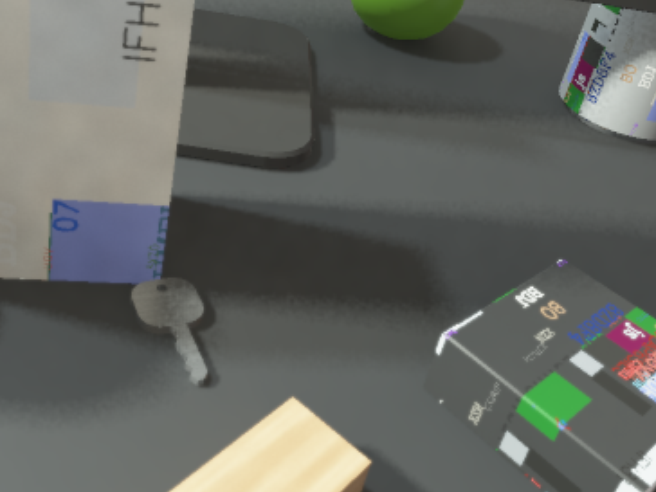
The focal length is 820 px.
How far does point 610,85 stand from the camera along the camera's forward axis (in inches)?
19.21

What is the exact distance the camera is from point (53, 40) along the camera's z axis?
24.8cm

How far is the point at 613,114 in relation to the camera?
49.4 centimetres

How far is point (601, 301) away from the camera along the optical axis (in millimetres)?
324

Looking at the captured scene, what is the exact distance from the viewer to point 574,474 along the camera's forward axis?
272mm

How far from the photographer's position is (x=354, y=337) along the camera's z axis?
321 millimetres

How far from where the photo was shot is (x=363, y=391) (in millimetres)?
300
